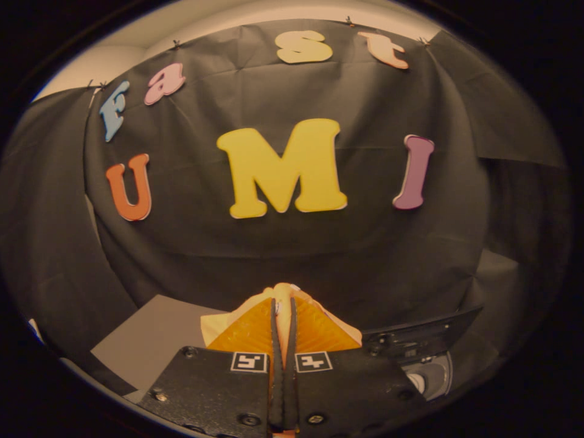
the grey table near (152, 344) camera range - 8 inches
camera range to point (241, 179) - 21 inches
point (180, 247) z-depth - 26 inches
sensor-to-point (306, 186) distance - 21 inches
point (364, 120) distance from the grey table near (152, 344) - 32 inches
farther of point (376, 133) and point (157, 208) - point (157, 208)
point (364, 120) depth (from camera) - 19 inches
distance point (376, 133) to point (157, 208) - 31 inches
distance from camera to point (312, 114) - 19 inches
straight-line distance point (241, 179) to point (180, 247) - 16 inches
